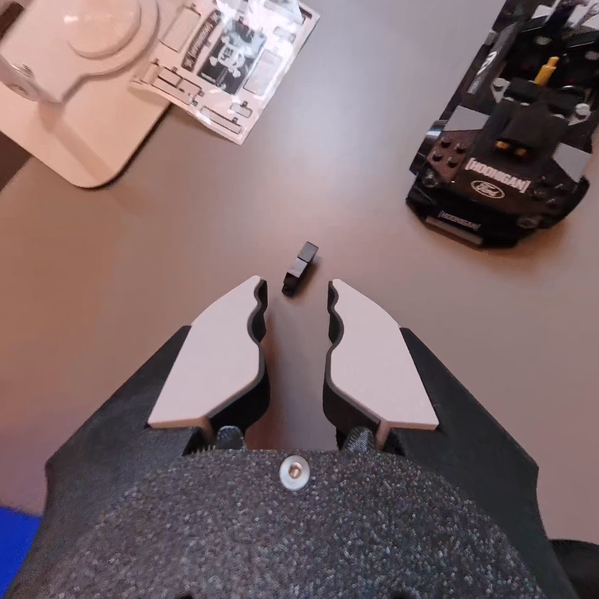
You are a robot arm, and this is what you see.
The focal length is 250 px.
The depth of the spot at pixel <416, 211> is 6.0 inches.
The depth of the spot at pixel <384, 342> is 3.4 inches.
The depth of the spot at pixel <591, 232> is 5.4 inches.
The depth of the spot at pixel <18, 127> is 7.8 inches.
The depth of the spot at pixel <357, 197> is 6.2 inches.
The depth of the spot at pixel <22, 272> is 7.3 inches.
